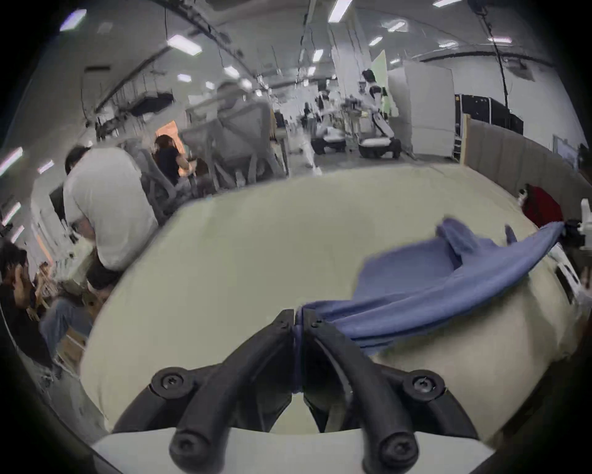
What is the distance between the camera and the spot at x=324, y=120 (metres)? Number only.
Answer:
2.951
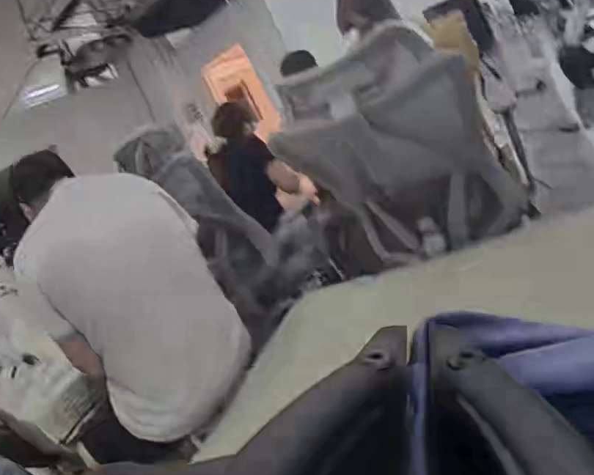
What is the distance between the camera and the spot at x=347, y=269 (metres)? Number only.
Answer:
1.807
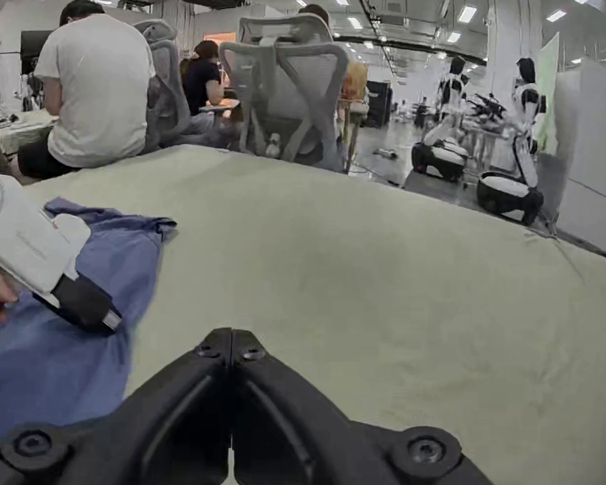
What is the distance between the camera and the spot at x=441, y=98 (metres)? Number only.
Answer:
3.000
